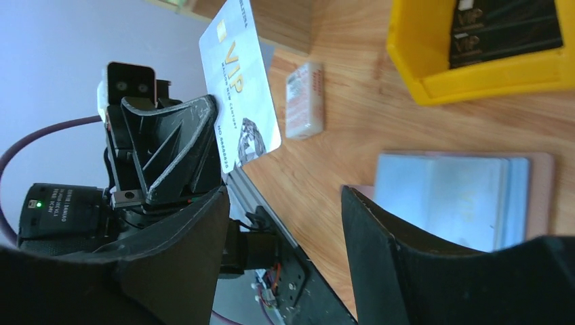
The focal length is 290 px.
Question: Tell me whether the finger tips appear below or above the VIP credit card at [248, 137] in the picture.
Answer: Below

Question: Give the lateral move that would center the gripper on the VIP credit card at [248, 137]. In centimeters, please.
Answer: 1.1cm left

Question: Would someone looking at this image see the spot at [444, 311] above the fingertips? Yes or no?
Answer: No

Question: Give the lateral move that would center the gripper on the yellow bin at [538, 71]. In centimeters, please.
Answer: 16.9cm right

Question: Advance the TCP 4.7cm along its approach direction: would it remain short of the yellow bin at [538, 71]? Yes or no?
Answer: Yes

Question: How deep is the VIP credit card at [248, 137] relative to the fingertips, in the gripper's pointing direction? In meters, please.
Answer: 0.016m

